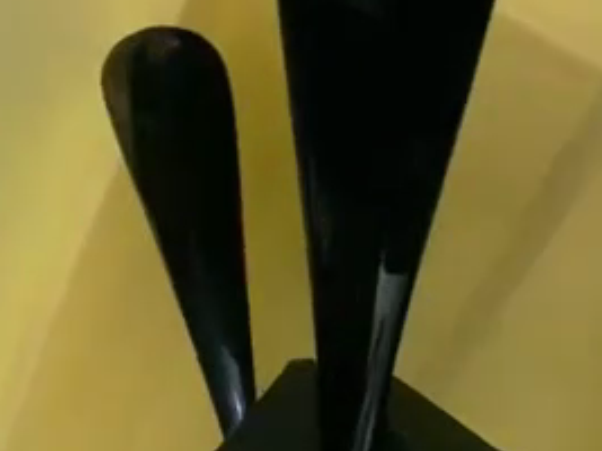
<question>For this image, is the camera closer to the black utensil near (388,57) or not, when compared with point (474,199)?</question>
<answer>Yep</answer>
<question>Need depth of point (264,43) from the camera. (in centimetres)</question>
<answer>~11.5 cm</answer>
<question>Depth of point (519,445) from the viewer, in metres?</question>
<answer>~0.132 m</answer>
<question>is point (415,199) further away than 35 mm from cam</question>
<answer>Yep</answer>
